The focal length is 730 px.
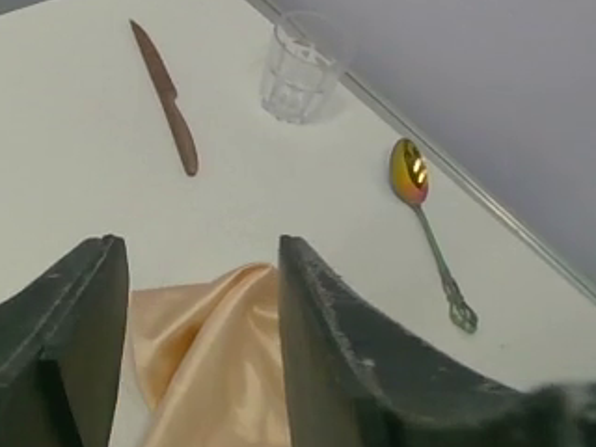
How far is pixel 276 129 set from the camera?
73.8cm

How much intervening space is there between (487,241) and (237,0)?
39.6 cm

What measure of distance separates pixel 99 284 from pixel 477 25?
0.703 metres

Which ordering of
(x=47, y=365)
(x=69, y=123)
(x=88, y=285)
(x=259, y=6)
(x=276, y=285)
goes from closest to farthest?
(x=47, y=365) < (x=88, y=285) < (x=276, y=285) < (x=69, y=123) < (x=259, y=6)

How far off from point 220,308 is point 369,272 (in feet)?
0.525

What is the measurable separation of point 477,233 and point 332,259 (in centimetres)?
16.6

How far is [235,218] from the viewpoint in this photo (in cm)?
65.3

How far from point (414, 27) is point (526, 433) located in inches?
31.76

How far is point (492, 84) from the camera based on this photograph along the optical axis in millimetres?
768

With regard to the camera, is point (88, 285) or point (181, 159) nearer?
point (88, 285)

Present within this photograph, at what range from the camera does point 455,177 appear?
2.618ft

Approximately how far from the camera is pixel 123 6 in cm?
77.9

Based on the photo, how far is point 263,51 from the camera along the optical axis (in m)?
0.808

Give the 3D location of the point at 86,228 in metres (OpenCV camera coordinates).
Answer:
(-0.177, 0.004, 0.598)

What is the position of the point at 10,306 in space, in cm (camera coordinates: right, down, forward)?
(-3.9, 1.1, 9.7)

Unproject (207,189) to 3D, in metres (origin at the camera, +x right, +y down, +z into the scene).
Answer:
(-0.083, -0.032, 0.664)

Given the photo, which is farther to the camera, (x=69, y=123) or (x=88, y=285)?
(x=69, y=123)

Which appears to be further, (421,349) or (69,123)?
(69,123)

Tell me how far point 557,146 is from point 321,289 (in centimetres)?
69.7

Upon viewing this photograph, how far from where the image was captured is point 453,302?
675 mm

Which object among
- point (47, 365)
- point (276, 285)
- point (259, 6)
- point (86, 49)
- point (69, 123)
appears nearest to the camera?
point (47, 365)

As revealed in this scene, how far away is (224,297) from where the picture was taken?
57.2 cm

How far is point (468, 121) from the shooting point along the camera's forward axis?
0.809 m
